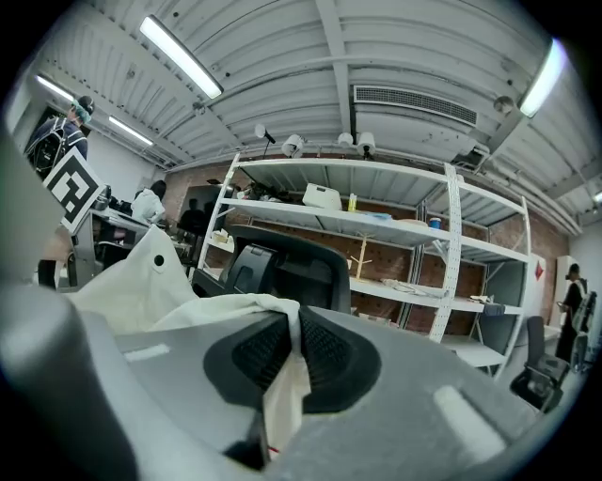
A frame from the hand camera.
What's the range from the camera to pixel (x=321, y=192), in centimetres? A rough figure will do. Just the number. 97
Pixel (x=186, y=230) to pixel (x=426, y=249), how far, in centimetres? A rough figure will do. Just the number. 294
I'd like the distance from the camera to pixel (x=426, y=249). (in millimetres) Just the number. 1121
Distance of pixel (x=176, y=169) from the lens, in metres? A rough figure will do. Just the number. 3.09
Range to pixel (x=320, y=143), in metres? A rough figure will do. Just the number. 1.62
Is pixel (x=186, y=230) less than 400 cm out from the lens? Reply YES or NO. YES.
